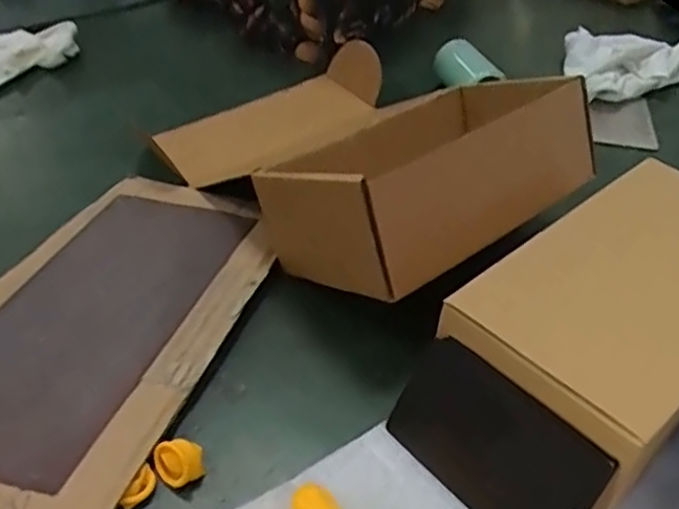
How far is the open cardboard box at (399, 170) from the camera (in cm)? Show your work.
Edge pixels: (153, 138), (591, 176)
Physical span ≈ 28.6 cm
Span in pixels = √((591 - 153)² + (176 - 138)²) = 440 px
Focal length ≈ 670 px
Distance = focal length × physical span / span in pixels = 670 × 28.6 / 440 = 43.5 cm
